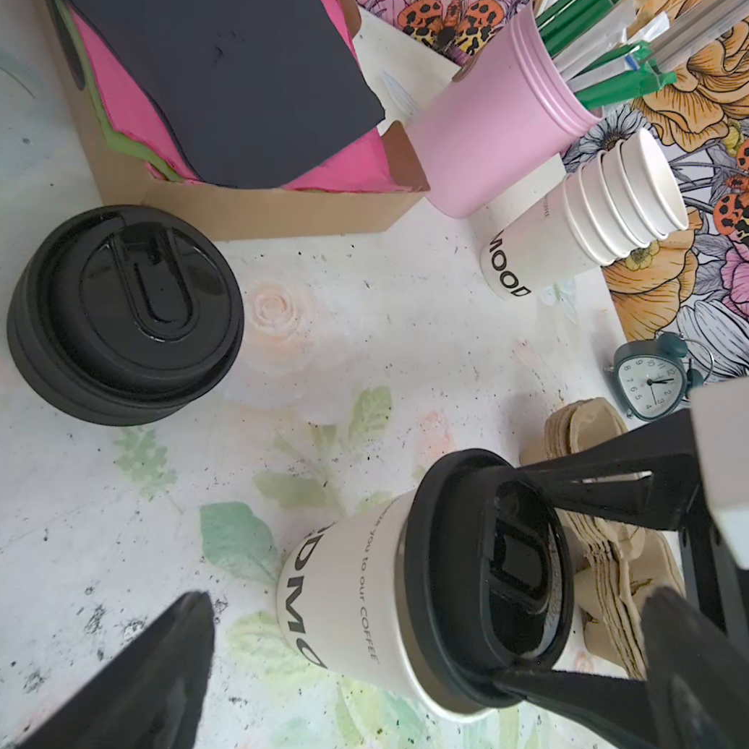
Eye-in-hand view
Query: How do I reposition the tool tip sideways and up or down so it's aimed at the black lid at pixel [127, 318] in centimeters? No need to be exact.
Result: 12 to the left, 1 up
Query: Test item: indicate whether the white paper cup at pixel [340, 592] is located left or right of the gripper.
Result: left
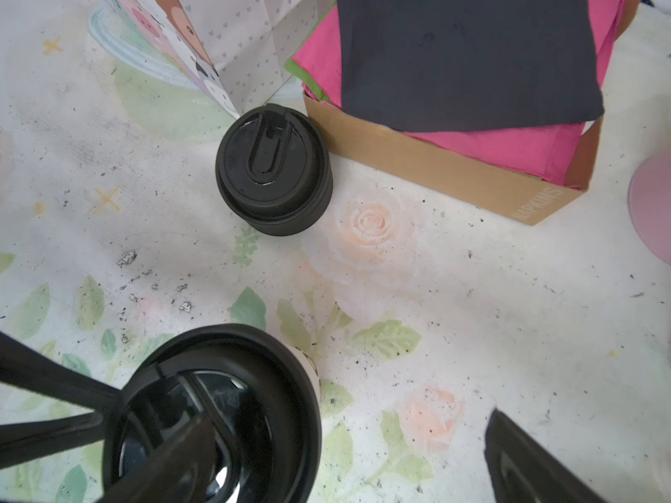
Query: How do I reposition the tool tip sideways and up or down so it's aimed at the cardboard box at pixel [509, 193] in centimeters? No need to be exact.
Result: 12 to the right, 4 up
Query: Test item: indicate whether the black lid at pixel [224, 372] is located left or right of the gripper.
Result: left
